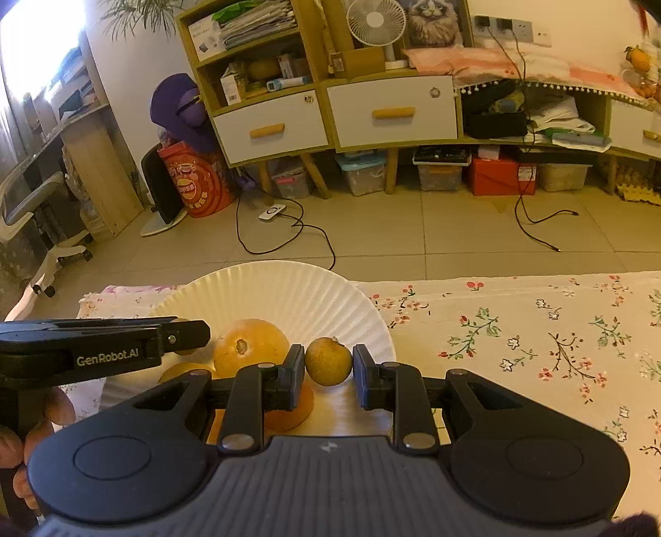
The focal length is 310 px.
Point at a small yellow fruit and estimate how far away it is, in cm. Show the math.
Location: (329, 362)
Edge pixels: (328, 337), (328, 386)
Size in pixels = 386 − 337 = 49 px
Real size ≈ 2.2 cm
Distance from the camera = focal length × real size ÷ size in pixels = 310 × 2.2 ÷ 49 = 13.9 cm
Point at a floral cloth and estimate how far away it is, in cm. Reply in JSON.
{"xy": [577, 343], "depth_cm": 16.1}
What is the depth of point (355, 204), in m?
0.987
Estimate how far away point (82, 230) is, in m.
1.430
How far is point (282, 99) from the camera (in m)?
0.794
